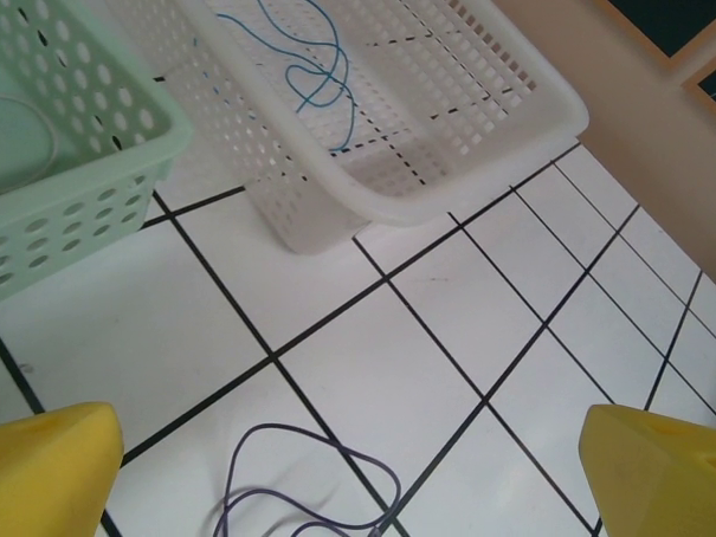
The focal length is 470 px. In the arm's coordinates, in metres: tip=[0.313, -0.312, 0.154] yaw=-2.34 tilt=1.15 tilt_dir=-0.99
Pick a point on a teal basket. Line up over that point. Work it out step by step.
Teal basket: pixel (40, 52)
Spot straight below the gripper: (200, 517)
Gap right in the image ≈ -0.126 m
Gap up in the image ≈ 0.192 m
Image right, in the arm's axes = (cos(yaw), sin(yaw)) = (cos(-2.34), sin(-2.34)) = (-0.696, -0.718)
Image up, in the arm's axes = (-sin(yaw), cos(yaw)) = (0.718, -0.696)
Move = gap right × image right + gap up × image up = -0.126 × (-0.696, -0.718) + 0.192 × (0.718, -0.696) = (0.226, -0.043) m
Target = tip + move = (0.313, -0.312) + (0.226, -0.043) = (0.539, -0.355) m
Distance to move = √(0.226² + (-0.043)²) = 0.230 m
Already lined up (within 0.02 m)? 0.230 ≥ 0.02, so no
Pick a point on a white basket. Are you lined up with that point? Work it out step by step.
White basket: pixel (466, 110)
Spot straight below the gripper: (200, 517)
Gap right in the image ≈ 0.156 m
Gap up in the image ≈ 0.307 m
Image right, in the arm's axes = (cos(yaw), sin(yaw)) = (cos(-2.34), sin(-2.34)) = (-0.696, -0.718)
Image up, in the arm's axes = (-sin(yaw), cos(yaw)) = (0.718, -0.696)
Move = gap right × image right + gap up × image up = 0.156 × (-0.696, -0.718) + 0.307 × (0.718, -0.696) = (0.112, -0.326) m
Target = tip + move = (0.313, -0.312) + (0.112, -0.326) = (0.425, -0.638) m
Distance to move = √(0.112² + (-0.326)²) = 0.345 m
Lined up (within 0.02 m)? 0.345 ≥ 0.02, so no
